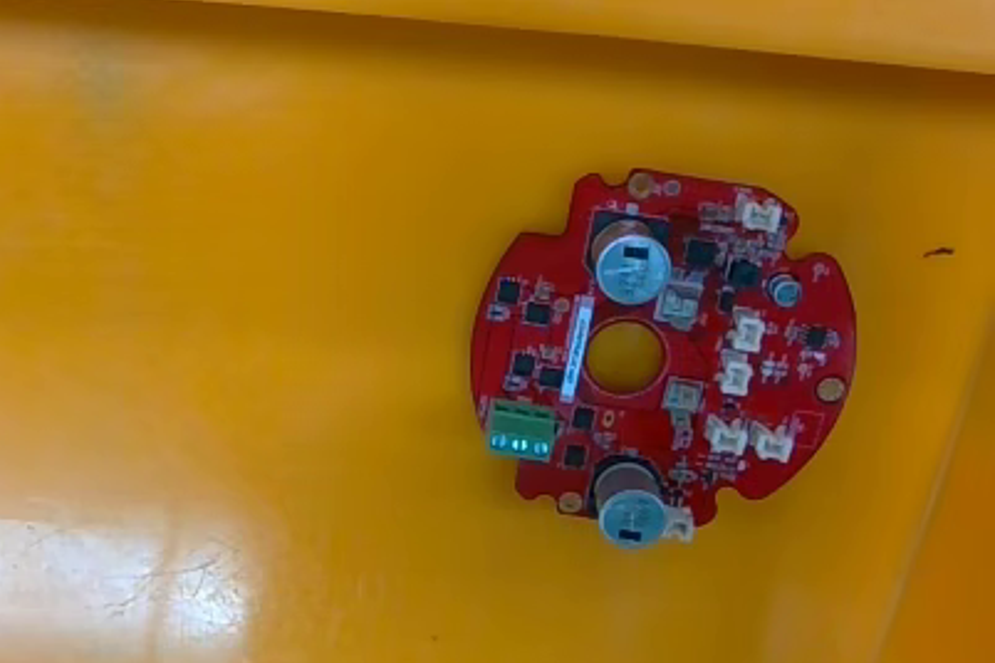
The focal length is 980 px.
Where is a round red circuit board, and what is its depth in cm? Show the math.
Position in the image: (664, 355)
Opposite edges: (515, 486), (796, 228)
Apparent size = √((796 − 515)² + (486 − 228)²) = 381 px
Physical size ≈ 9.2 cm
Distance from the camera = focal length × physical size / apparent size = 980 × 9.2 / 381 = 23.7 cm
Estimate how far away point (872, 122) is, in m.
0.226
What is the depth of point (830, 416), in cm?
23.5
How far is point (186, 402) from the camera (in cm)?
24.3
